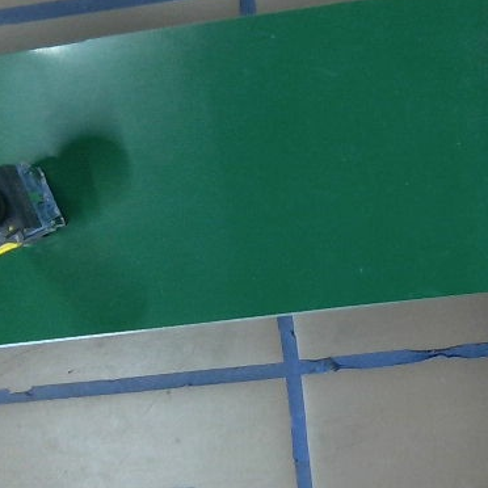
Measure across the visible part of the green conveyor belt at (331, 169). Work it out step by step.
Actual size ≈ 14.4 cm
Edges: (314, 9), (346, 305)
Size in the image = √((346 − 314)² + (305 − 9)²) = 298 px
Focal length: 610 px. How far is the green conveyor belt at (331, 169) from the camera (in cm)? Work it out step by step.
Distance = focal length × actual size / size in the image = 610 × 14.4 / 298 = 29.5 cm
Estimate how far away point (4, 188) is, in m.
0.290
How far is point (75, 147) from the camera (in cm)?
31.3
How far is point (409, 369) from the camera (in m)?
0.389
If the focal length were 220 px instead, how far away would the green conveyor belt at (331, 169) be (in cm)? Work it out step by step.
Distance = focal length × actual size / size in the image = 220 × 14.4 / 298 = 10.6 cm
